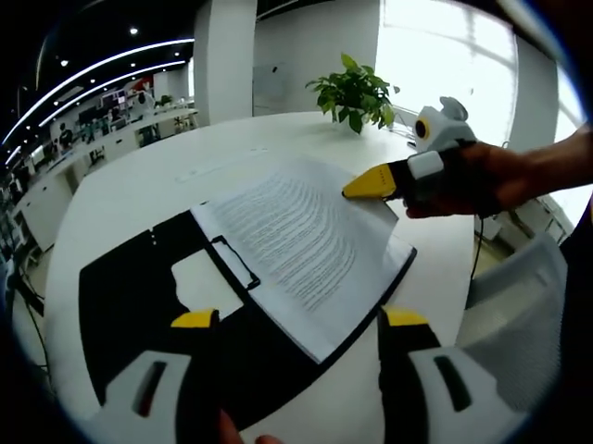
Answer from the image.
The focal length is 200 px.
| 3D distance between pixel <208, 227> and pixel <173, 159> | 41 centimetres |
| pixel <204, 245> distance from lens | 25 centimetres |
| measured depth of pixel <179, 174> | 42 centimetres |
